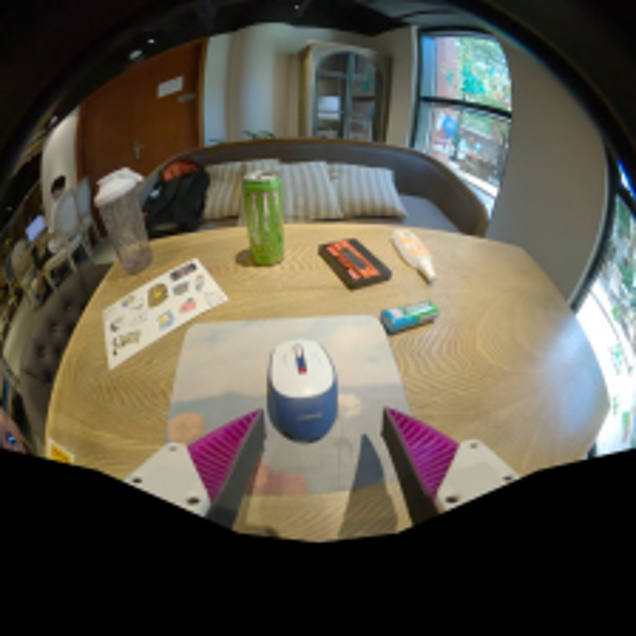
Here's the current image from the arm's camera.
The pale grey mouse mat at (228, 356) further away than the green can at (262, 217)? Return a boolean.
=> false
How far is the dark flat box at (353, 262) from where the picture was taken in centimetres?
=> 40
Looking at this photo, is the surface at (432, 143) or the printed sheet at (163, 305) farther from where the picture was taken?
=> surface at (432, 143)
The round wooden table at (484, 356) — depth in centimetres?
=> 29
